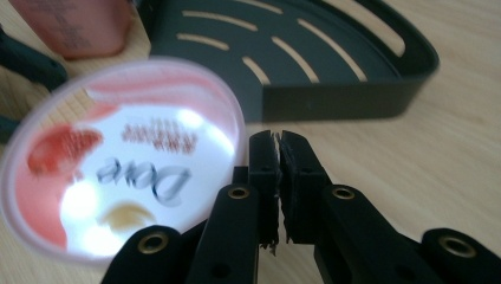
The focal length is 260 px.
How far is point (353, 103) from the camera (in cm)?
17.6
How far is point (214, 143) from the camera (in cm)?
11.8
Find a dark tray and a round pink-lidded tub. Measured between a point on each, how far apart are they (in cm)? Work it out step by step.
Dark tray: pixel (332, 94), depth ≈ 16.8 cm
Round pink-lidded tub: pixel (124, 153), depth ≈ 11.6 cm
Difference in the image plane ≈ 11.6 cm
Depth difference = 16.8 − 11.6 = 5.2 cm
Total distance = √(difference in the image plane² + depth difference²) = √(11.6² + 5.2²) = 12.7 cm
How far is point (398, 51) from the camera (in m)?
0.216
